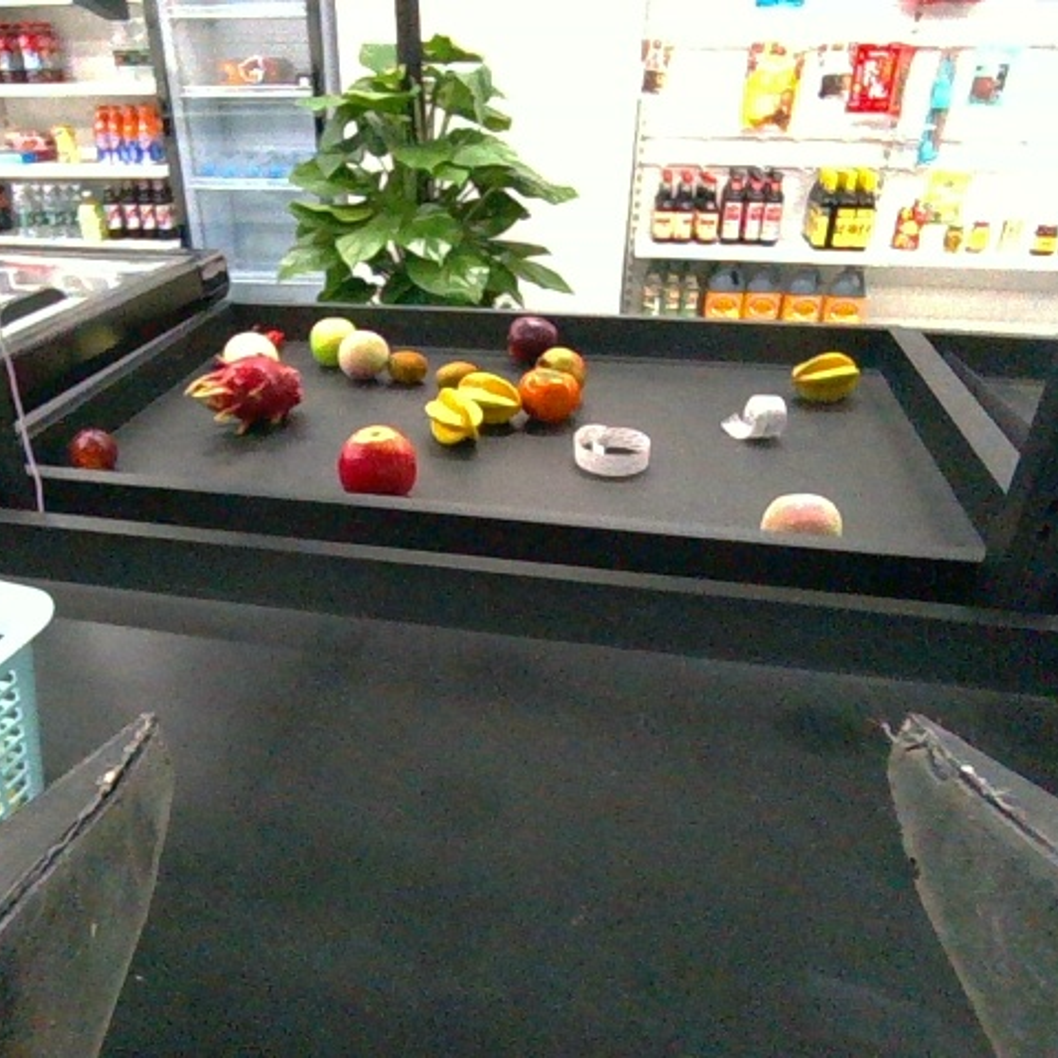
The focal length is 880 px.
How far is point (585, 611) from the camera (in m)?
0.804
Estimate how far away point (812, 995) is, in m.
0.528
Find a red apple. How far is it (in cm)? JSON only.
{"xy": [378, 463], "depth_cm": 105.2}
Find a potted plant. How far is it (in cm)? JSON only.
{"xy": [430, 166], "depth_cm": 225.0}
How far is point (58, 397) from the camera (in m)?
1.226
